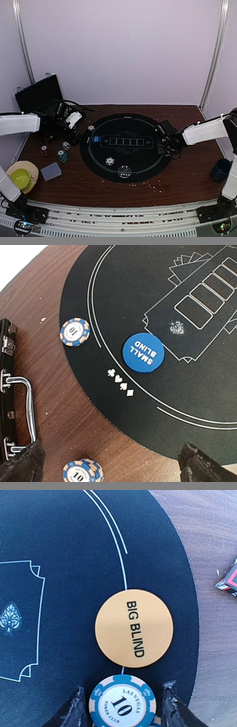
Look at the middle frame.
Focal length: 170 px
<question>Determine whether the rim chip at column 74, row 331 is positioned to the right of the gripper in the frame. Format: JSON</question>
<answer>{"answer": false}</answer>
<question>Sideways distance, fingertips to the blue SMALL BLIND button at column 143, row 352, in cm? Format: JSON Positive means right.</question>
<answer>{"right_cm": 3.6}</answer>
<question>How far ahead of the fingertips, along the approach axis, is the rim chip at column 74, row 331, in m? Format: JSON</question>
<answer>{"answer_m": 0.147}</answer>
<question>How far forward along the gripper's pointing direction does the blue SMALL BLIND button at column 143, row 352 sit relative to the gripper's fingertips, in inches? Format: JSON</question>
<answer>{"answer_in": 4.6}</answer>
